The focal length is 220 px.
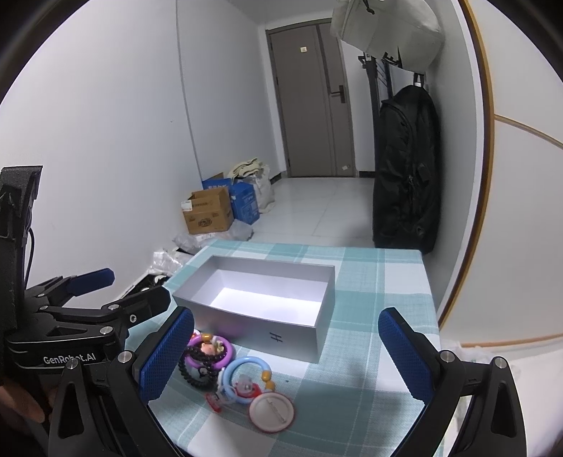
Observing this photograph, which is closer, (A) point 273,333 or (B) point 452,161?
(A) point 273,333

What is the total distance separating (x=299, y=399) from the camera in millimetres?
162

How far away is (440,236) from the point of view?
42.6 cm

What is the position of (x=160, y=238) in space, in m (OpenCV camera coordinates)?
(-0.702, 0.048, 1.148)

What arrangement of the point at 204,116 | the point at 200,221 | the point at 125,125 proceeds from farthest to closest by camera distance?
the point at 204,116
the point at 200,221
the point at 125,125

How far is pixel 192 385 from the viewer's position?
0.18 meters

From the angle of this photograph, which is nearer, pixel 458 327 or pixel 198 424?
pixel 198 424

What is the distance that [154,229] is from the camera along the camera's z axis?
1102 mm

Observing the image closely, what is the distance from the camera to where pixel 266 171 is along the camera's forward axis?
1761 millimetres

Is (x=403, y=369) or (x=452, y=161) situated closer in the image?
(x=403, y=369)

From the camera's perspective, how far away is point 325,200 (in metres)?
1.85

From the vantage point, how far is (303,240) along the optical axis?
130.6 centimetres

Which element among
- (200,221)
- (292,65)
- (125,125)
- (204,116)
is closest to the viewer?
(125,125)

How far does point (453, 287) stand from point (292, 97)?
8.342ft

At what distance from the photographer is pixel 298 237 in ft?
4.41

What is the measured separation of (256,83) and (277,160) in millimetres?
992

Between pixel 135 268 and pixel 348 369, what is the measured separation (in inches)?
46.04

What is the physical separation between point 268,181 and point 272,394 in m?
1.70

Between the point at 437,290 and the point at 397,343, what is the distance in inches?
18.10

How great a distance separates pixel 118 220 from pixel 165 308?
1.06 metres

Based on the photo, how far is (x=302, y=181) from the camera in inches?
98.22

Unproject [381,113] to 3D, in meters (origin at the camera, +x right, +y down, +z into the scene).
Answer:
(0.254, -0.304, 0.476)

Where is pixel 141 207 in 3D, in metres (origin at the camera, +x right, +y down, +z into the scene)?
(-0.755, -0.124, 1.015)
